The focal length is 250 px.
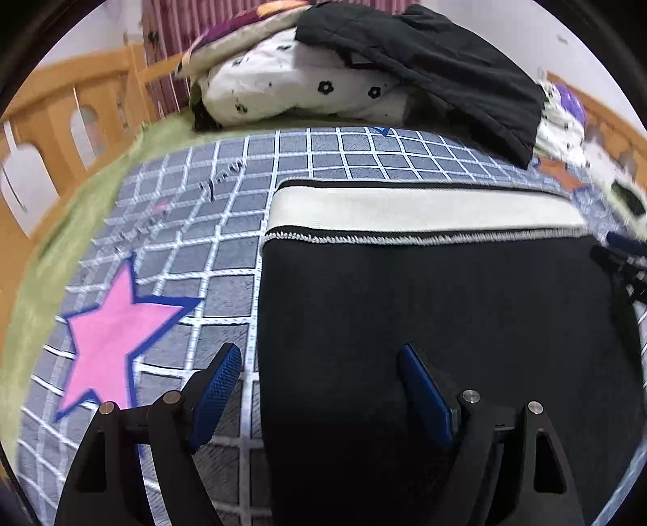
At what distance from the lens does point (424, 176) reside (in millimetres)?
259

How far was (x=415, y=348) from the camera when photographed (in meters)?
0.09

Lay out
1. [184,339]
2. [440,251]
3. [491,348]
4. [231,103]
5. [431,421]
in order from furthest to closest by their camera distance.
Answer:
1. [231,103]
2. [184,339]
3. [440,251]
4. [491,348]
5. [431,421]

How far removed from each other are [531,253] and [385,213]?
0.10 metres

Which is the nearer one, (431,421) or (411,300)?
(431,421)

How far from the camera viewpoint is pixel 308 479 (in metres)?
0.08

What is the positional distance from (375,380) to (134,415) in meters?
0.09

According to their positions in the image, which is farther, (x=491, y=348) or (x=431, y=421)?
(x=491, y=348)

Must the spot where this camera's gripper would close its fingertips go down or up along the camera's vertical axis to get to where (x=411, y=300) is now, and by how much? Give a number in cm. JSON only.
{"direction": "up", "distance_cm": 2.6}

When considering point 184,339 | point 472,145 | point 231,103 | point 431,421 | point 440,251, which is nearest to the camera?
point 431,421

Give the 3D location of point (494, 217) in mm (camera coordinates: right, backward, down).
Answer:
(112, -128, -41)

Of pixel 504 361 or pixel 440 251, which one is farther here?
pixel 440 251

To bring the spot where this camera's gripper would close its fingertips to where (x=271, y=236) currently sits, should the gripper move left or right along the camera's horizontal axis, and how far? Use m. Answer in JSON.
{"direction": "left", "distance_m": 0.026}

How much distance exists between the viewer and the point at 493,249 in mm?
120

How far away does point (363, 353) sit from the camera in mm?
99

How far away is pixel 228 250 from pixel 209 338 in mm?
78

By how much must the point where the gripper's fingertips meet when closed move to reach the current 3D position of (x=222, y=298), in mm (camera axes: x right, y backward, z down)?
(-67, -33, -22)

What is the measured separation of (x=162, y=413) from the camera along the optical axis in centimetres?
5.9

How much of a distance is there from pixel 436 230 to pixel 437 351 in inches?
2.69

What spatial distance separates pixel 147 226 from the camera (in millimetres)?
228

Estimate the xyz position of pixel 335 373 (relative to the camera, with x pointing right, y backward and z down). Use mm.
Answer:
(6, -95, 37)

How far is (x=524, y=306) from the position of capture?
10.0cm

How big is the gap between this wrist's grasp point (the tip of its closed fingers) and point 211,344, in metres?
0.07

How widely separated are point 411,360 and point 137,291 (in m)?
0.21

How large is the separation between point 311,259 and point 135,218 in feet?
0.87

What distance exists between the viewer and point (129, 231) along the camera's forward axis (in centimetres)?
22.8

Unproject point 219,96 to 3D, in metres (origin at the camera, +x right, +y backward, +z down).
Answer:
(-0.192, -0.353, -0.356)
